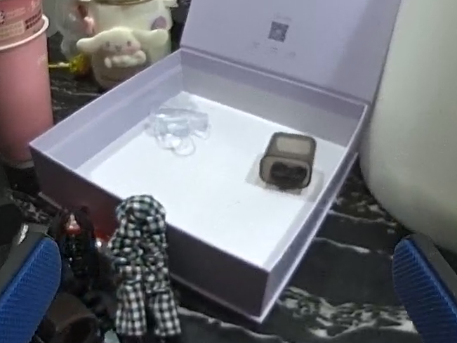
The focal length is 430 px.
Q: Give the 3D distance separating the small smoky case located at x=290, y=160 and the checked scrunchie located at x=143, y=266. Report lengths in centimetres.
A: 16 cm
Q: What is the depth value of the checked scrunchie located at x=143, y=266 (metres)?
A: Approximately 0.26 m.
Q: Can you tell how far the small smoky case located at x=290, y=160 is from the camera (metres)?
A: Close to 0.36 m.
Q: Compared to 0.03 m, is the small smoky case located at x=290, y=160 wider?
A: yep
